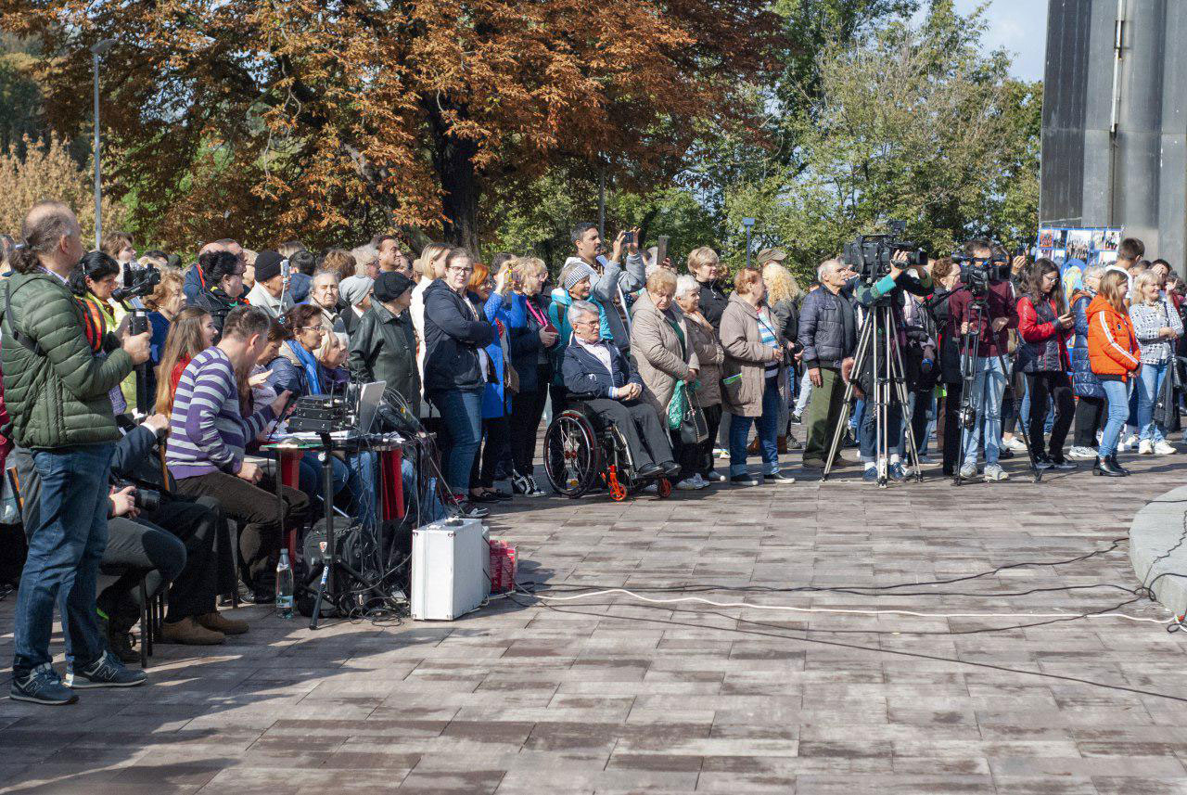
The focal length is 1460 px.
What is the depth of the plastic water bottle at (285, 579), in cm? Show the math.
Opposite edges: (285, 548), (285, 618)
Actual size ~ 36.6 cm
Apparent size = 618 - 548 = 70 px
Depth = focal length * actual size / apparent size = 1460 * 36.6 / 70 = 763.4 cm
